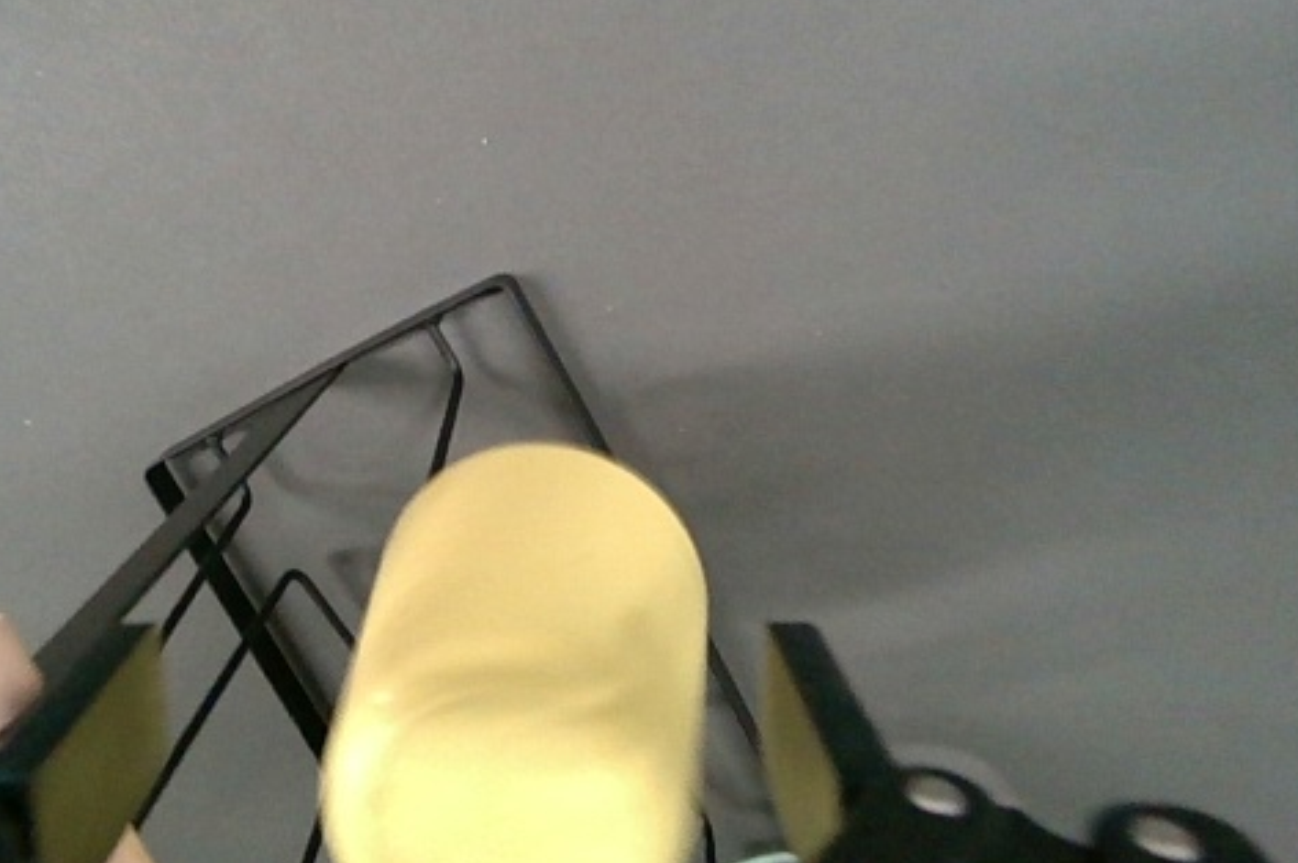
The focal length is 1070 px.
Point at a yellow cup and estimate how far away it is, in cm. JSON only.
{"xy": [518, 726], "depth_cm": 15.7}
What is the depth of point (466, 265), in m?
0.316
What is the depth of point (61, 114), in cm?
32.1
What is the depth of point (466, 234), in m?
0.314
